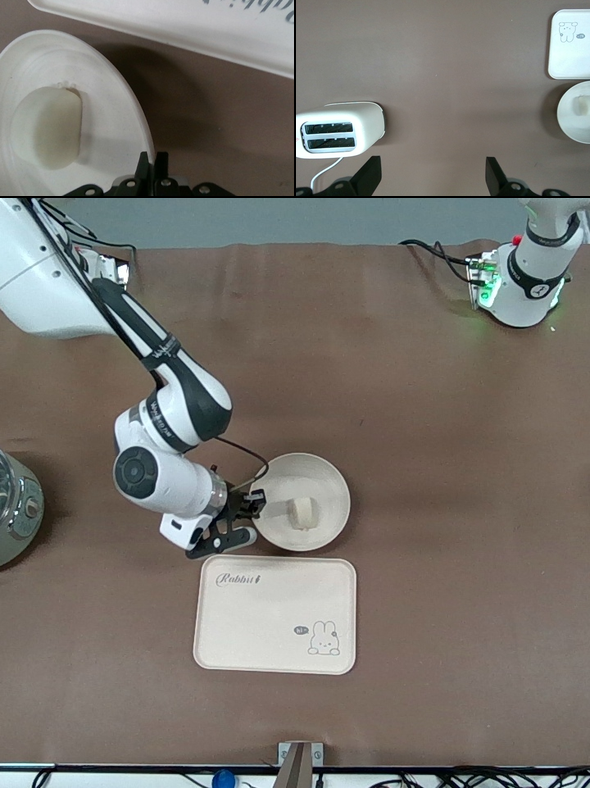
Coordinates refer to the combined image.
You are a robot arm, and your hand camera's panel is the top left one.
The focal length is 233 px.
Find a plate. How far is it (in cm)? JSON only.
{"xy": [110, 115], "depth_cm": 18.5}
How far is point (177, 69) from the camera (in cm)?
19.8
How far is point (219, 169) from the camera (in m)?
0.200
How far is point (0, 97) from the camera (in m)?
0.211
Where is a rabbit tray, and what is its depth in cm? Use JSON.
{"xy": [186, 1], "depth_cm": 18.4}
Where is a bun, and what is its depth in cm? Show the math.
Pixel: (48, 127)
Edges: (43, 168), (49, 86)
Apparent size = √((49 − 43)² + (168 − 86)²) = 82 px
Physical size ≈ 6.3 cm
Distance = focal length × physical size ÷ apparent size = 233 × 6.3 ÷ 82 = 17.9 cm
